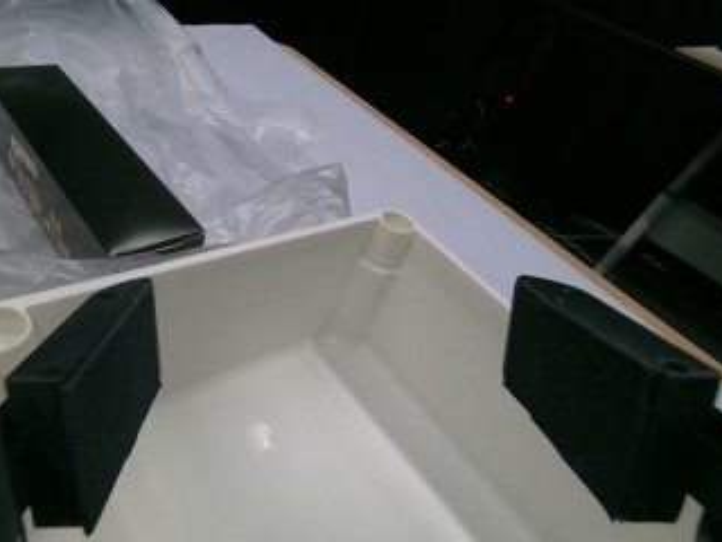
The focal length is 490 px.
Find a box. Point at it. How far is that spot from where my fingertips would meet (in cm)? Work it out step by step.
Where the fingertips would meet: at (329, 299), depth ≈ 11.2 cm
Box: at (109, 213), depth ≈ 22.7 cm
Forward = object depth − fingertip depth = 22.7 − 11.2 = 11.5 cm
Right of the fingertips ≈ -9.3 cm
Down from the fingertips ≈ -3.3 cm
Total distance = √(forward² + right² + down²) = √(11.5² + (-9.3)² + (-3.3)²) = 15.2 cm
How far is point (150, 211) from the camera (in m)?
0.235
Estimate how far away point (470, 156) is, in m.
2.124
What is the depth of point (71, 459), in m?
0.065
